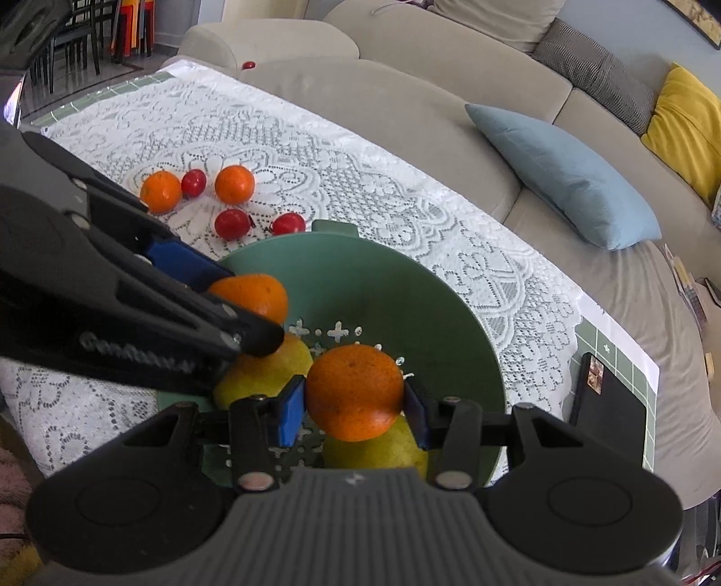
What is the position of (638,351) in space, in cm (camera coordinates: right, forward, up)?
(46.5, 40.8, -7.9)

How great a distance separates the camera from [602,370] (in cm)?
32.9

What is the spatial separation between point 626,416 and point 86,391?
54.7cm

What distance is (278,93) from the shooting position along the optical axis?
596 millimetres

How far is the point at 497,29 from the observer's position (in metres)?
0.830

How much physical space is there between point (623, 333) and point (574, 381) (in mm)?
207

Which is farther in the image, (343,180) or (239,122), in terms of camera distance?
(239,122)

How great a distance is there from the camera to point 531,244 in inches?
19.56

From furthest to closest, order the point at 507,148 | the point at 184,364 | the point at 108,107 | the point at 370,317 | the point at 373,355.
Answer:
the point at 507,148, the point at 108,107, the point at 370,317, the point at 373,355, the point at 184,364

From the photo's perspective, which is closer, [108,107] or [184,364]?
[184,364]

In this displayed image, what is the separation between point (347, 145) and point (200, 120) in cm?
24.6

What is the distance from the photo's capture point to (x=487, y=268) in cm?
39.4

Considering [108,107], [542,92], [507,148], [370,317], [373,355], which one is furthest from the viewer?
[542,92]

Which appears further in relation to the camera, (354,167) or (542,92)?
(542,92)

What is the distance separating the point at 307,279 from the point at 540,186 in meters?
0.566

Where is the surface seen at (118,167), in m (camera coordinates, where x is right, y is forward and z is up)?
(-0.311, 0.333, 0.178)

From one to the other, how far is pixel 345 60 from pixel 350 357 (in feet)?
3.398

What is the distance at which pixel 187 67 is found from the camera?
59.3 centimetres

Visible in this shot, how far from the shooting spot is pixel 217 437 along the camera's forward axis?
83 mm

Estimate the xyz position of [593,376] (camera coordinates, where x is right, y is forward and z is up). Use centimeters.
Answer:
(27.8, 31.9, -8.5)

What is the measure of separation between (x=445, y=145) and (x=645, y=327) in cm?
53.3

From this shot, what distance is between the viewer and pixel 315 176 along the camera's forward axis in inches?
16.13

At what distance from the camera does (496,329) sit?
335 mm
